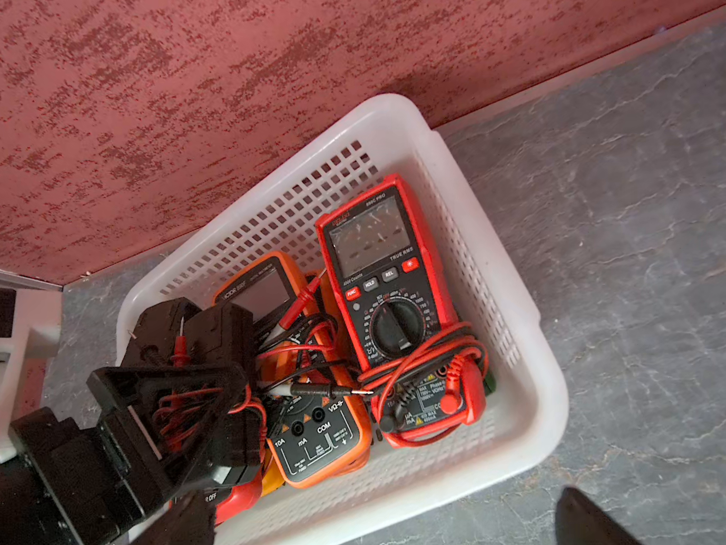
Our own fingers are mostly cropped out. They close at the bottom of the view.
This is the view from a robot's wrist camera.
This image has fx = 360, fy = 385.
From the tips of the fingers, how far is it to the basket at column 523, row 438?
I'd put it at 11.9 cm.
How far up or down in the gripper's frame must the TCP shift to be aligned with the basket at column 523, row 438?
The gripper should go 5.2 cm down.
